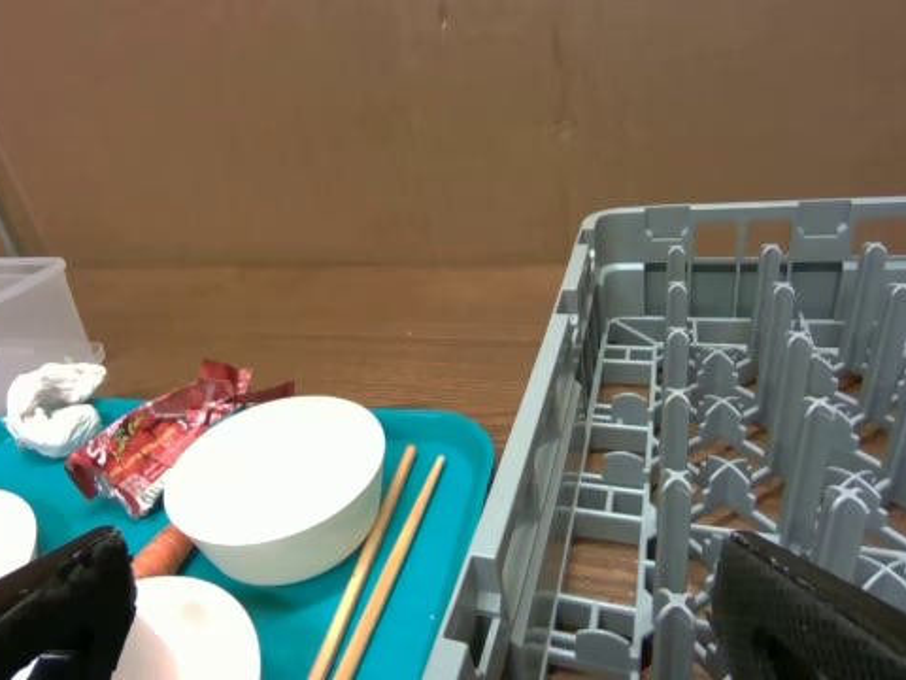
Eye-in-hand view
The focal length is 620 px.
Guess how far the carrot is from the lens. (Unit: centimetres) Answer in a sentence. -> The estimated depth of the carrot from the camera is 31.9 centimeters.
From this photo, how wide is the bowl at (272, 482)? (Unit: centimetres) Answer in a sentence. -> From the image, the width of the bowl at (272, 482) is estimated at 11.2 centimeters.
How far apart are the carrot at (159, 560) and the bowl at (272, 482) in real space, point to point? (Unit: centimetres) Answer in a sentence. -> Between the carrot at (159, 560) and the bowl at (272, 482), the distance is 6.9 centimeters.
